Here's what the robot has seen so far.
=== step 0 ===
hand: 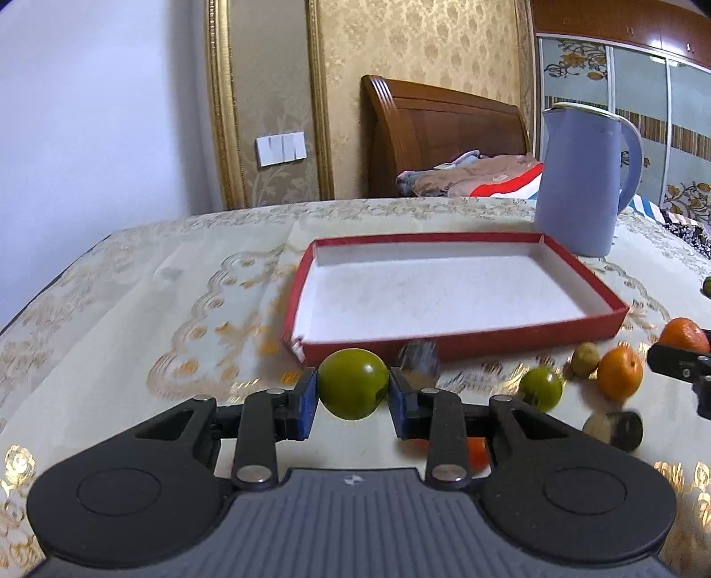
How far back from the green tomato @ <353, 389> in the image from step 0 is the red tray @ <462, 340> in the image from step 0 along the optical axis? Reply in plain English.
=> 10.8cm farther.
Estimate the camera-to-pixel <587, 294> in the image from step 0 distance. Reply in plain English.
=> Approximately 31.3cm.
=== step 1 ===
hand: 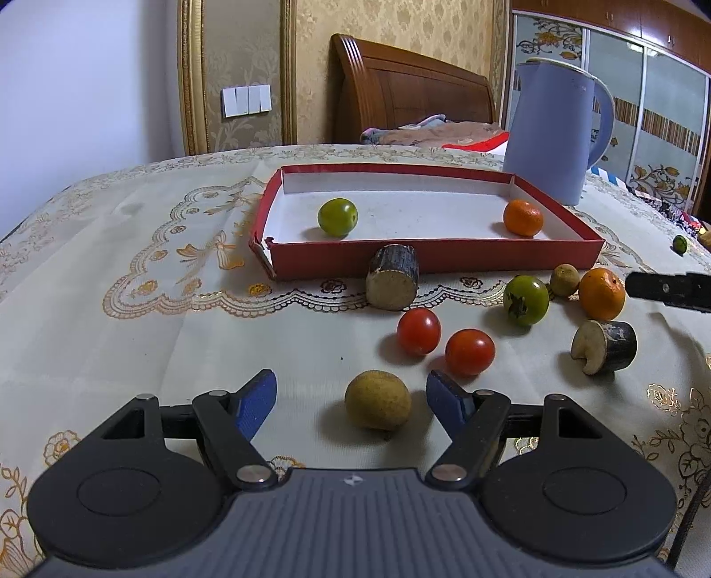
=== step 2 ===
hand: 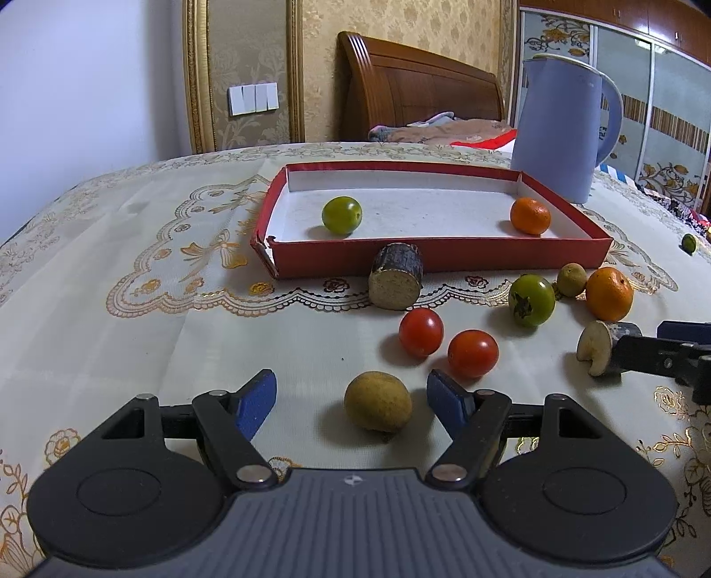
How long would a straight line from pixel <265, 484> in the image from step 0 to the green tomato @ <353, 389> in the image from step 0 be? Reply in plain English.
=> They're about 8.0cm apart.
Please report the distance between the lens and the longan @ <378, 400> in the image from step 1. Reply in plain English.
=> The longan @ <378, 400> in the image from step 1 sits about 13.7cm away.
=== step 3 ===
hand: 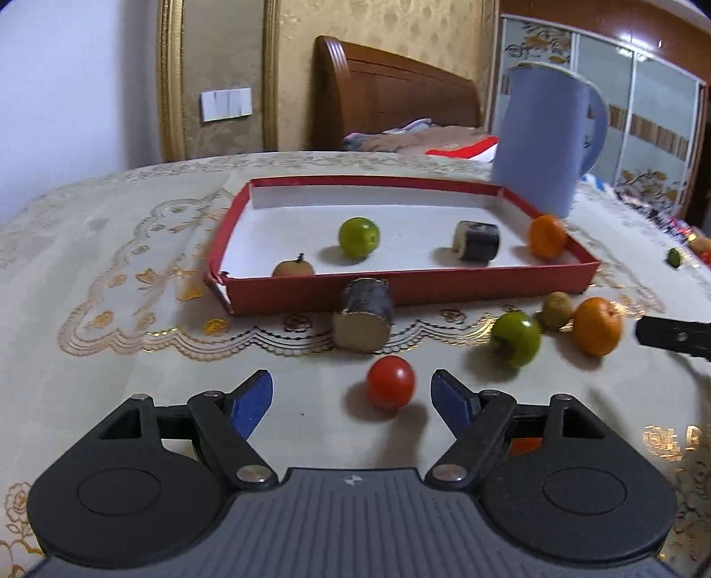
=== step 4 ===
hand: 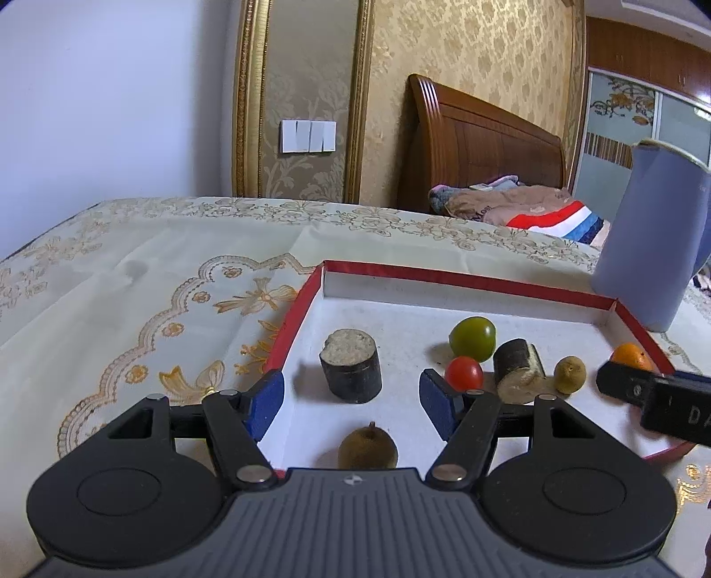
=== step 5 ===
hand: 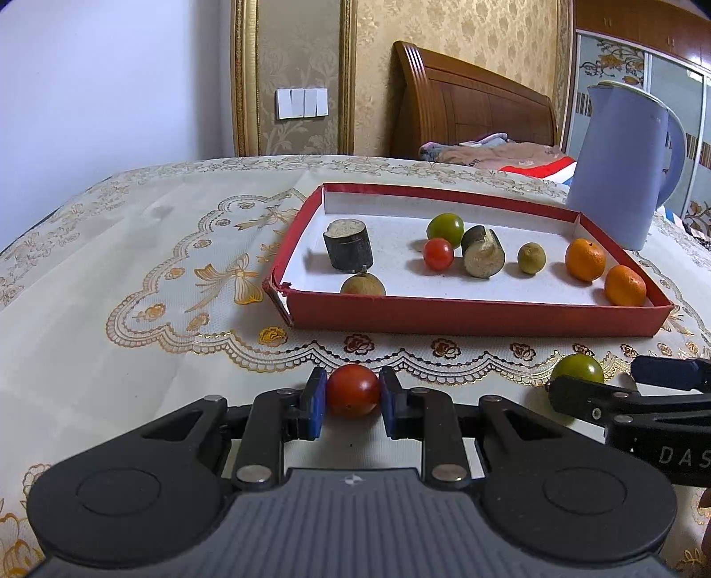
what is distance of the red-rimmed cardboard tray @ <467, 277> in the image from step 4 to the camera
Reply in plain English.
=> Its depth is about 28.5cm.
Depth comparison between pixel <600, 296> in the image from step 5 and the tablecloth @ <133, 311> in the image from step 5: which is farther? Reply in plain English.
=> Pixel <600, 296> in the image from step 5, by depth.
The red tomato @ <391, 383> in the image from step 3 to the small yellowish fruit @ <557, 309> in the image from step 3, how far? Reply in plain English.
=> I'd say 14.7cm.
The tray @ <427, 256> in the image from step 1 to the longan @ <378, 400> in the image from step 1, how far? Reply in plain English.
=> Best guess: 13.3cm.
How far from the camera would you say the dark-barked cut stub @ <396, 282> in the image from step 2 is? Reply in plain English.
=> Close to 20.4cm.
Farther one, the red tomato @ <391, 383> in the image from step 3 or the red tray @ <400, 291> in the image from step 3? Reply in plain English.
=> The red tray is further.
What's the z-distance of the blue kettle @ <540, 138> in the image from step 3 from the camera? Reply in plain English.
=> Approximately 38.9cm.
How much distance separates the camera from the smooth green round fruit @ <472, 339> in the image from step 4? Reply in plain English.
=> Around 22.2cm.
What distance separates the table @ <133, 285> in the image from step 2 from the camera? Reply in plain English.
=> It's 23.4cm away.
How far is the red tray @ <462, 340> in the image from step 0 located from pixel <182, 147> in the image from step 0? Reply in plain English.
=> Straight line: 93.7cm.
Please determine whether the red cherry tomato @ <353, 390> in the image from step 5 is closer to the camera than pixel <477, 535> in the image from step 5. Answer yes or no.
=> no
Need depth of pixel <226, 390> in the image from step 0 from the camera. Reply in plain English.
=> Estimated at 24.4cm.
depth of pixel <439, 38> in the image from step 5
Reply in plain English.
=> Close to 110.3cm.
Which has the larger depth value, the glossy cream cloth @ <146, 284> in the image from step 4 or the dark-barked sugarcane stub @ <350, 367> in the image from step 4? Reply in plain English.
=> The glossy cream cloth is the farther one.
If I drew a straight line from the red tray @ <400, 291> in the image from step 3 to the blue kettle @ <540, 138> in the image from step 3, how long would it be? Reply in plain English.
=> It comes to 37.4cm.
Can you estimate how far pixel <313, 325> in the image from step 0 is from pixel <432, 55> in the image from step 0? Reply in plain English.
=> It comes to 169.7cm.
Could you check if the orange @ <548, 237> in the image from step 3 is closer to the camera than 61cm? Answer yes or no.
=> yes
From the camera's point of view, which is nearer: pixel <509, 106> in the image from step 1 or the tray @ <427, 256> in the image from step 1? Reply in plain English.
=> The tray @ <427, 256> in the image from step 1, by the look of it.
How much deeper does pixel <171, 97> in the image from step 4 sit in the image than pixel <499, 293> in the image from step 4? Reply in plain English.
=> 34.7cm more distance.
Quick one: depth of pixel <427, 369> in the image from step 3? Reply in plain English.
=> I'd estimate 18.6cm.
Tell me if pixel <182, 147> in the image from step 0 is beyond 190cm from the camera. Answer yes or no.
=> no
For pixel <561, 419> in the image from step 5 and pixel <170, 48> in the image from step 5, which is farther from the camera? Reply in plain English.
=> I think pixel <170, 48> in the image from step 5.
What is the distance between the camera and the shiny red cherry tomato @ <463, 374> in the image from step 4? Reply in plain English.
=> Close to 19.8cm.
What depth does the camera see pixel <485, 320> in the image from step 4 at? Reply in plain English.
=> Looks like 22.8cm.
